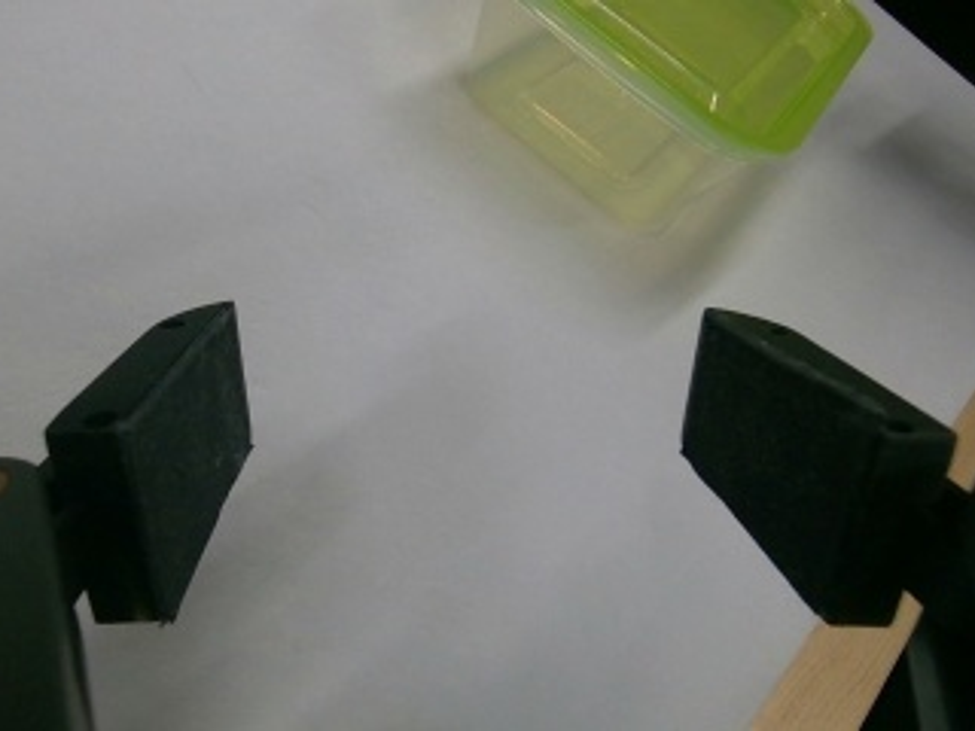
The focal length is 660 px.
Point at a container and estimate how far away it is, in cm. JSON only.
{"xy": [659, 92], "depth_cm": 17.1}
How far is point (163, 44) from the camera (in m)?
0.189
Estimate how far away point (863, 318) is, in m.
0.245
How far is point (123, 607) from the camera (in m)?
0.076
